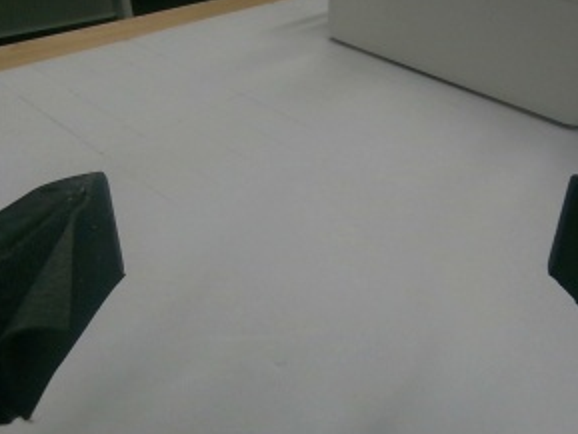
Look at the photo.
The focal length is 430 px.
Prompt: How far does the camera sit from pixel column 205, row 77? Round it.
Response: About 37cm.

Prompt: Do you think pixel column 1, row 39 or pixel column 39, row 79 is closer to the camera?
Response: Pixel column 39, row 79.

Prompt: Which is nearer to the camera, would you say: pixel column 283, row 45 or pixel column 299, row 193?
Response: Pixel column 299, row 193.

